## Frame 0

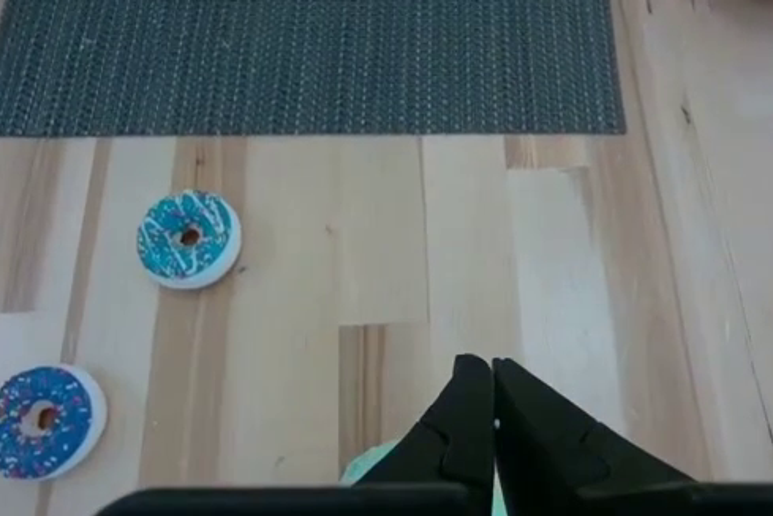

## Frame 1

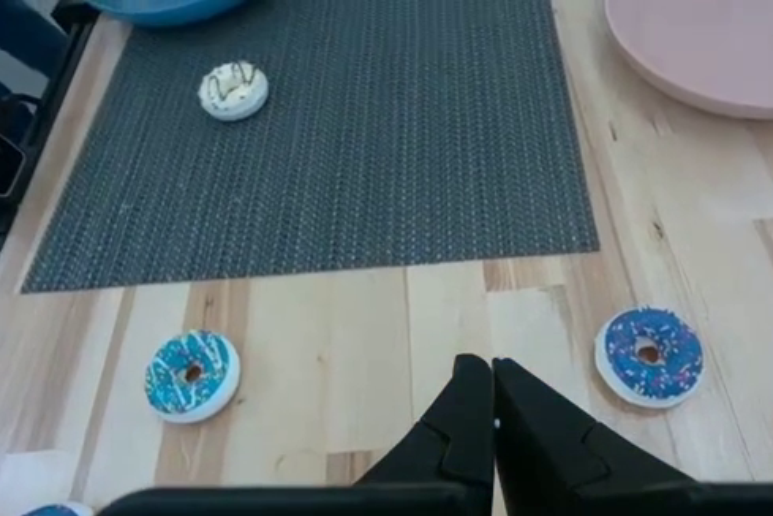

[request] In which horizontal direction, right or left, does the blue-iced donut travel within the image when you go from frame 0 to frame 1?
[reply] right
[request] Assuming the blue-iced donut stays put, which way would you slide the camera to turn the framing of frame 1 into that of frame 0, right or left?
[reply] right
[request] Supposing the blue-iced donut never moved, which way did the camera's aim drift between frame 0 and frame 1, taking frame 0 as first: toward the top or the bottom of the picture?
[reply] the top
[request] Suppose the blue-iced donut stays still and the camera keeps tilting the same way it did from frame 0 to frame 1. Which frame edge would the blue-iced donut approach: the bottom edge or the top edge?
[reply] the bottom edge
